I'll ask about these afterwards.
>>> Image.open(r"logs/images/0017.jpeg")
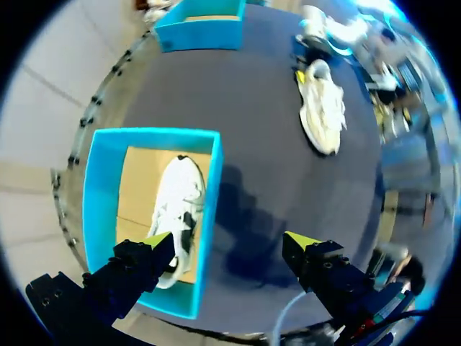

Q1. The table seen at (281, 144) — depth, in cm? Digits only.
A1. 38.2

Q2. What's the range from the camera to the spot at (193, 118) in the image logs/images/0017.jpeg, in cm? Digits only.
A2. 38.7

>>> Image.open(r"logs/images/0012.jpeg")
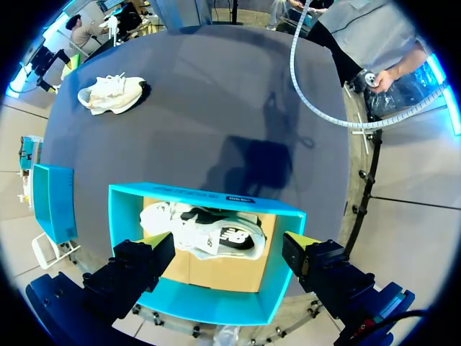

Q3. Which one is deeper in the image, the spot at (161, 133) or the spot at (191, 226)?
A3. spot at (161, 133)

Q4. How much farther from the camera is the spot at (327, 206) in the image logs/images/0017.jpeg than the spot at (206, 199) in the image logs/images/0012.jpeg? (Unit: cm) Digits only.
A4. 10.9

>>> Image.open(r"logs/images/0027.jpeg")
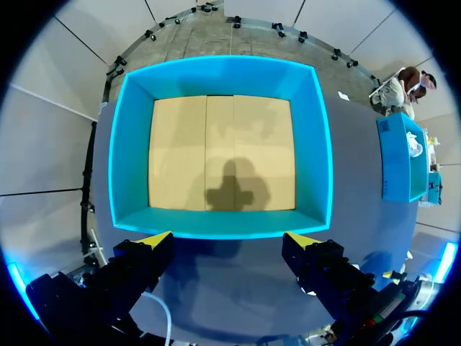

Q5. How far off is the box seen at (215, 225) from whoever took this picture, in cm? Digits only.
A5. 24.5

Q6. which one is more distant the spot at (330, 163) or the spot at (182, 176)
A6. spot at (182, 176)

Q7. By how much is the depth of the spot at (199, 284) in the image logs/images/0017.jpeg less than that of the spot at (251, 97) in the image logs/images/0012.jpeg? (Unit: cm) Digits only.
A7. 15.4

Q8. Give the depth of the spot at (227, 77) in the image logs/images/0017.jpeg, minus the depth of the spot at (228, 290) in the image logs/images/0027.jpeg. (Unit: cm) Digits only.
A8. 5.7

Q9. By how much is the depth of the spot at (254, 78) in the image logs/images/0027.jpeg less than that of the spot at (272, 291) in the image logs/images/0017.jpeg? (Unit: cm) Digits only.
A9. 7.9

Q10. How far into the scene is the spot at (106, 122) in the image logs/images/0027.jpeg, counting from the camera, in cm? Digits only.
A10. 34.2

